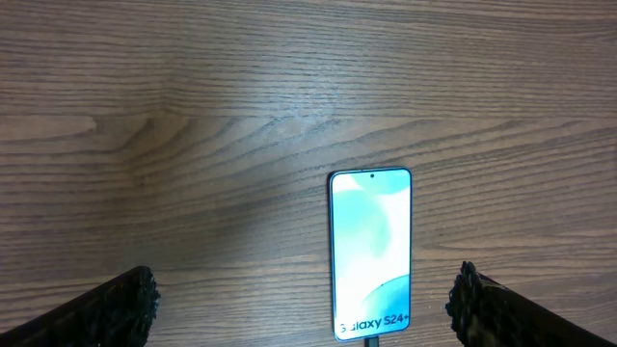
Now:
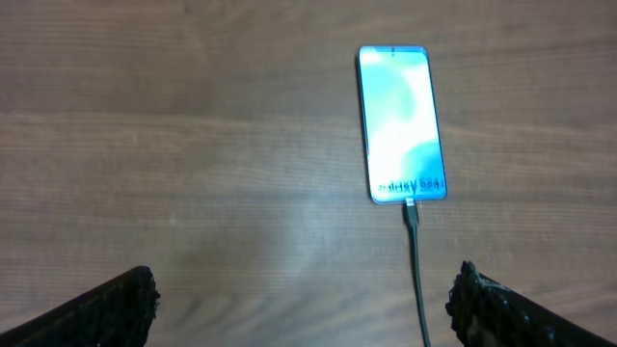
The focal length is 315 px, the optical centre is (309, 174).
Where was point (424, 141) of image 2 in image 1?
[394, 277]
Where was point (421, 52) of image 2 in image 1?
[405, 174]
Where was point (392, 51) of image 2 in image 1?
[372, 175]
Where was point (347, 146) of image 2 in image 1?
[312, 285]
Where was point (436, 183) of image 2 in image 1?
[400, 319]
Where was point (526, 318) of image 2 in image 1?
on the gripper
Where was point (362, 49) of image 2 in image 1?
[336, 175]
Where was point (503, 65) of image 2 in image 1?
[491, 174]
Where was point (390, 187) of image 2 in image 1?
[355, 325]
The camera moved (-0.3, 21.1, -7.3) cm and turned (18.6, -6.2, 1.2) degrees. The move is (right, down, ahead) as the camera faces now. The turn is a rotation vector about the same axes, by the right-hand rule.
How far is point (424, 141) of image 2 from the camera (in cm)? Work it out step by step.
Match in image 1: (394, 277)
Lens distortion: small
Without the rotation = (394, 277) rotated by (-18.6, 6.2, -1.2) degrees = (456, 414)
Disparity in y = 414 − 141 = 273 px
Pixels from centre = 414 − 174 = 240 px
Depth = (focal length × move down − pixels from centre × move ahead) ÷ disparity = (315 × 21.1 − 240 × (-7.3)) ÷ 273 = (6646.5 − (-1752)) ÷ 273 = 8398.5 ÷ 273 = 30.8 cm
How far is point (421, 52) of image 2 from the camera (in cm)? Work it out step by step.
Match in image 1: (405, 174)
Lens distortion: small
Without the rotation = (405, 174) rotated by (-18.6, 6.2, -1.2) degrees = (452, 280)
Disparity in y = 280 − 52 = 228 px
Pixels from centre = 280 − 174 = 106 px
Depth = (focal length × move down − pixels from centre × move ahead) ÷ disparity = (315 × 21.1 − 106 × (-7.3)) ÷ 228 = (6646.5 − (-773.8)) ÷ 228 = 7420.3 ÷ 228 = 32.5 cm
